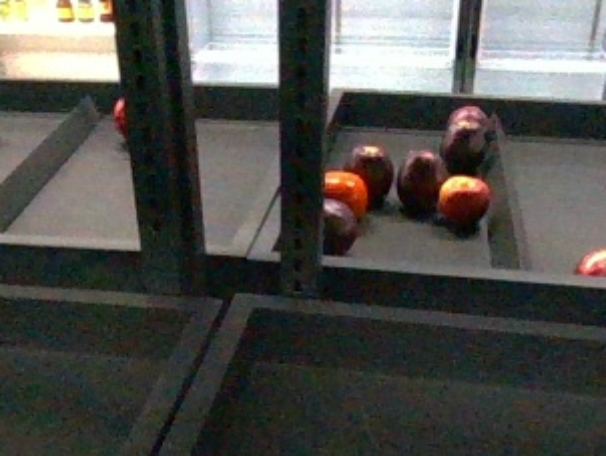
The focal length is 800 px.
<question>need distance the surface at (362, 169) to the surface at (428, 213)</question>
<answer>4.8 in</answer>
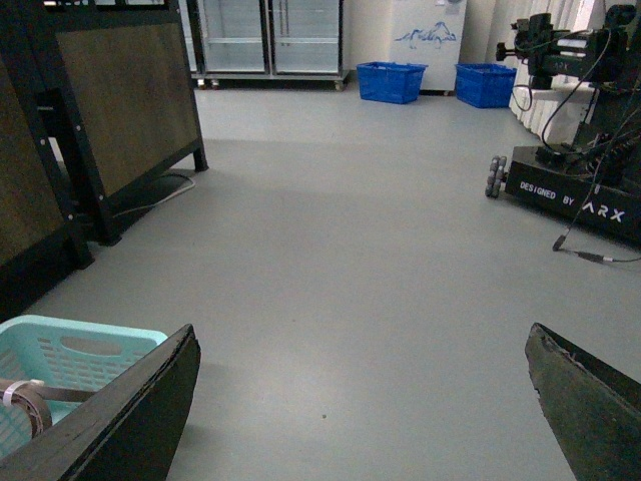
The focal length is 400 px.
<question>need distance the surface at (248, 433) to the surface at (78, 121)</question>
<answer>35.5 in</answer>
